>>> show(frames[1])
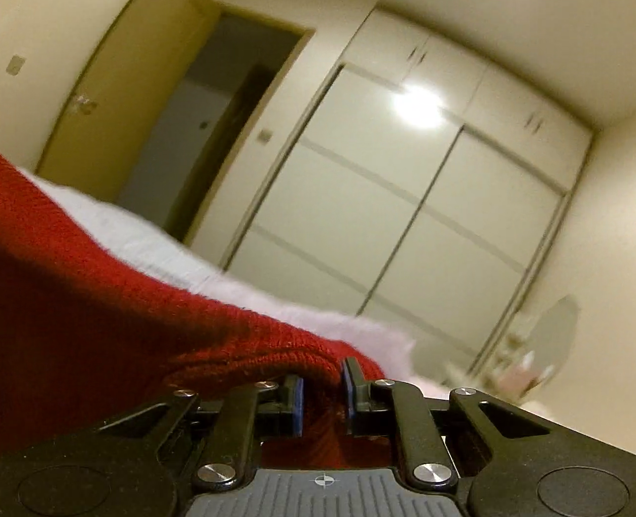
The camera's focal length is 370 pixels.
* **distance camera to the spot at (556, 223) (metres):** 2.01
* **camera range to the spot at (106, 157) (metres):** 2.12
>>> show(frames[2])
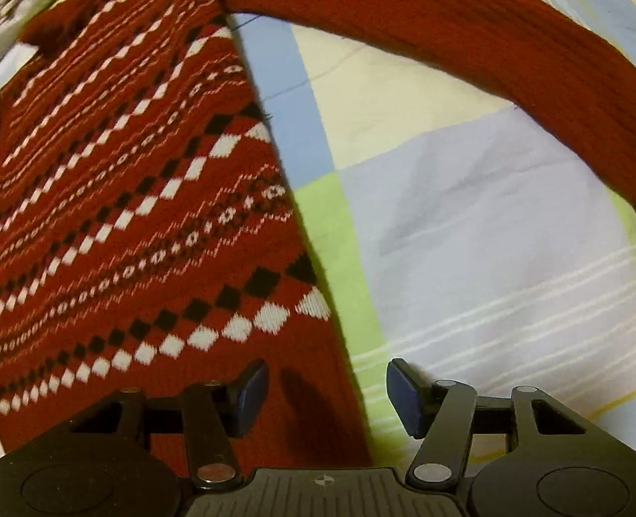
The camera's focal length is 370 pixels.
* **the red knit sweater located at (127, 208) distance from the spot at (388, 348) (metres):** 0.22
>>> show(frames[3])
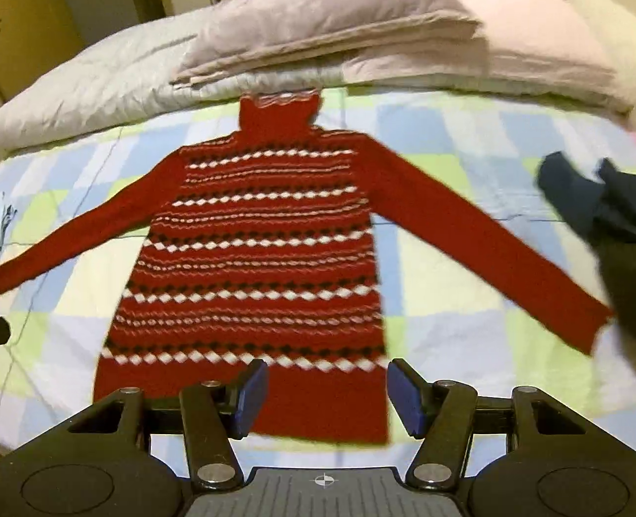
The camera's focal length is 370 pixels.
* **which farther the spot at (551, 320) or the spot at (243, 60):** spot at (243, 60)
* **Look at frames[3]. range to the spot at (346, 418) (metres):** 0.38
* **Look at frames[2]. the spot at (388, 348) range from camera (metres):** 0.21
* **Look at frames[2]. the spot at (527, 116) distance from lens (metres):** 0.21
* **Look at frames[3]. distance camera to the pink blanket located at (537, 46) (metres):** 0.66
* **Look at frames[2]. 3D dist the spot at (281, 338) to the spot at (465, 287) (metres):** 0.11
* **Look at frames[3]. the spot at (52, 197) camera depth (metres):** 0.72
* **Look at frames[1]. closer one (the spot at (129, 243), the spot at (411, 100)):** spot at (129, 243)
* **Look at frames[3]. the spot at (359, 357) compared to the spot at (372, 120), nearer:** spot at (359, 357)
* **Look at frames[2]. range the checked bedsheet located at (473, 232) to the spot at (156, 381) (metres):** 0.23
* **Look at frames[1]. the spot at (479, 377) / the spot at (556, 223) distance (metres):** 1.08
